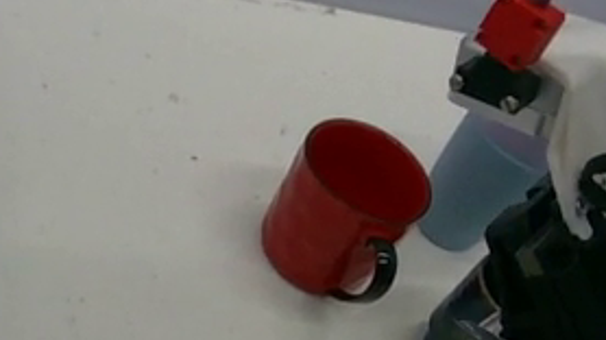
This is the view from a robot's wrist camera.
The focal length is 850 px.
> What's the real length of the red mug, longest dimension, in cm?
Around 11.5 cm
> Does the red mug measure wider than 4 cm across? (yes/no)
Yes
> What's the range from the camera to the red mug, in cm?
Around 51.0 cm
